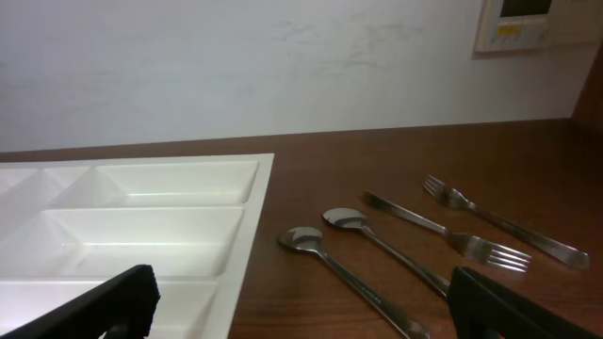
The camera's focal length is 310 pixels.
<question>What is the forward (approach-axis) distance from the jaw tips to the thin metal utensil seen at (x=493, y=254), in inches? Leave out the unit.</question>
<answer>7.0</answer>
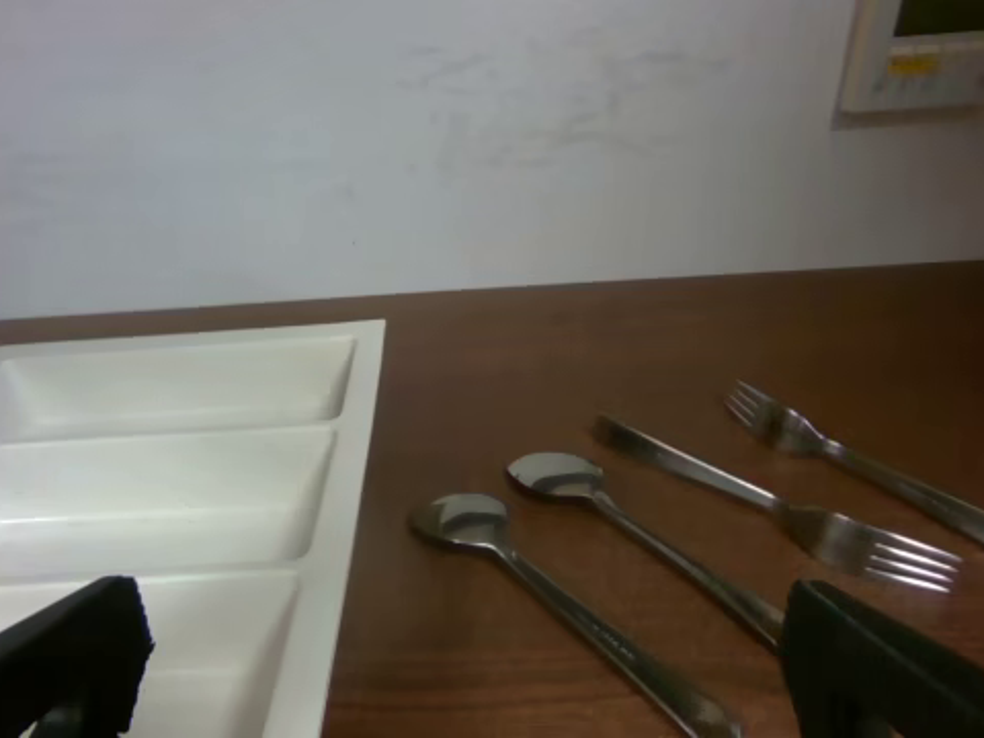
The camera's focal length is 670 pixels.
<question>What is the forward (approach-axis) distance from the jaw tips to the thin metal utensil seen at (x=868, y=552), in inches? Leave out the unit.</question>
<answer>7.1</answer>
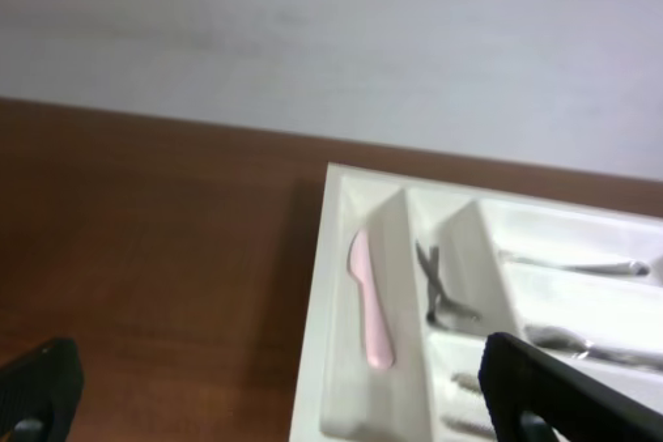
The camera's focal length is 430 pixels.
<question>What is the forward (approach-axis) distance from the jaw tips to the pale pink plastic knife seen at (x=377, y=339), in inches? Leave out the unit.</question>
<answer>8.7</answer>
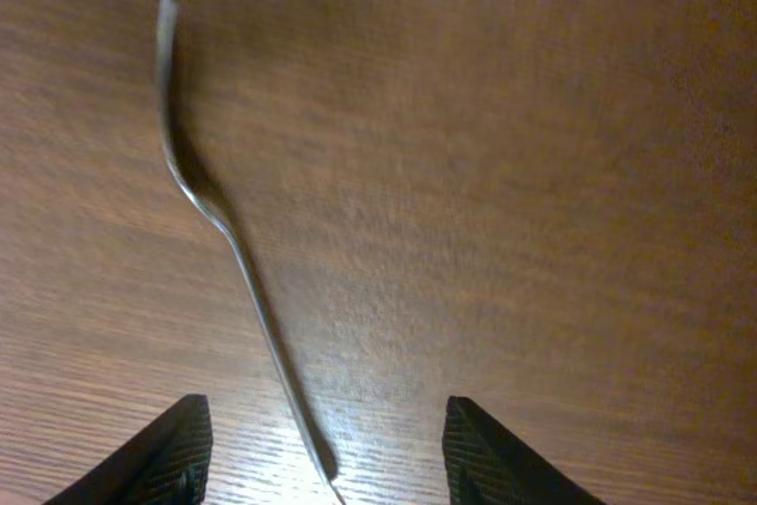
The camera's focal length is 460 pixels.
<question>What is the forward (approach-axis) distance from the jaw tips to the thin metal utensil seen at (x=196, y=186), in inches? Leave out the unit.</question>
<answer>3.4</answer>
